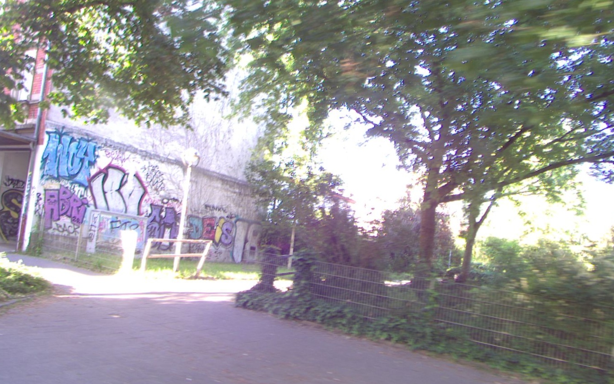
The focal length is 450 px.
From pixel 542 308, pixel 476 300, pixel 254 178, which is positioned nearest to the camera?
pixel 542 308

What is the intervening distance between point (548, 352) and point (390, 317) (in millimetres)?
2358

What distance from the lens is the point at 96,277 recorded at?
438 inches

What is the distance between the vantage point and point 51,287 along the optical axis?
888 centimetres

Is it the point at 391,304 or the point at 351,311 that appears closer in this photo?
the point at 351,311

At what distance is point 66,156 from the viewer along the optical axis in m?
15.0

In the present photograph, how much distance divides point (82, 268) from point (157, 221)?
5.91 meters

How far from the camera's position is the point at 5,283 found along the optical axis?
740 centimetres

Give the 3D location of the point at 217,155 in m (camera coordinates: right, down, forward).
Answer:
(-4.17, -1.61, 20.91)

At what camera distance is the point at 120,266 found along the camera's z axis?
40.0 ft

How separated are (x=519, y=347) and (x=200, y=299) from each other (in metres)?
6.38

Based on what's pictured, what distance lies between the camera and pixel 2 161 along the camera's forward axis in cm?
1630

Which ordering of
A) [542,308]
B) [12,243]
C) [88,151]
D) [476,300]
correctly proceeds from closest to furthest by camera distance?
[542,308] → [476,300] → [88,151] → [12,243]

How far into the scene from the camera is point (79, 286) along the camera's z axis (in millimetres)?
9512

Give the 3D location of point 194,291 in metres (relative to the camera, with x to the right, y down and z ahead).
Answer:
(-2.78, 2.36, 10.83)

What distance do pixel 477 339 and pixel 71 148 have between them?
45.5 feet

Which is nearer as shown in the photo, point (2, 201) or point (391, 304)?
point (391, 304)

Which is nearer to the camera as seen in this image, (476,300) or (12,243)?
(476,300)

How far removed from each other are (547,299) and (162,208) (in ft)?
50.0

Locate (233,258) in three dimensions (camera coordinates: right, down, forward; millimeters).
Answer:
(-3672, 3163, 21964)

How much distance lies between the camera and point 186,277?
41.5ft

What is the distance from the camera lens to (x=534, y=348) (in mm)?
6610

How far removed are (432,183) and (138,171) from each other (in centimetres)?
1119
